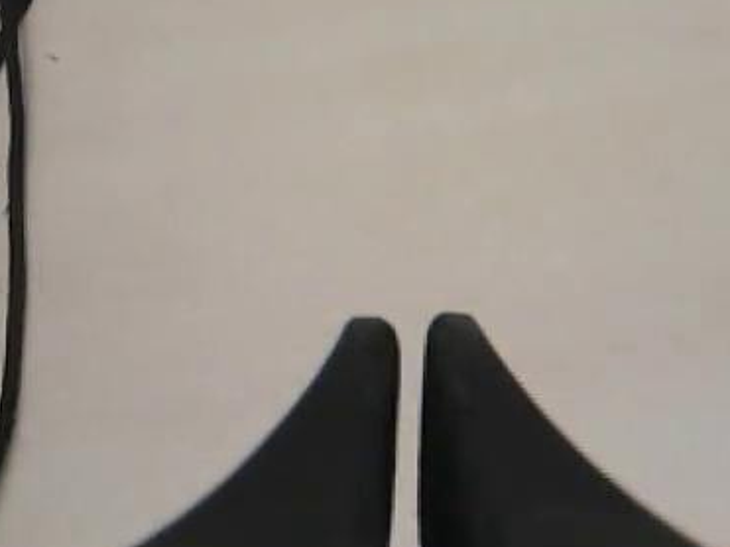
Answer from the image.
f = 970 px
distance between point (69,520) and point (134,422) (centimetres) = 4
distance between point (646,174) and point (376,50) (centimetres) = 14
distance between point (408,71) and point (477,138) (centimetres) = 5
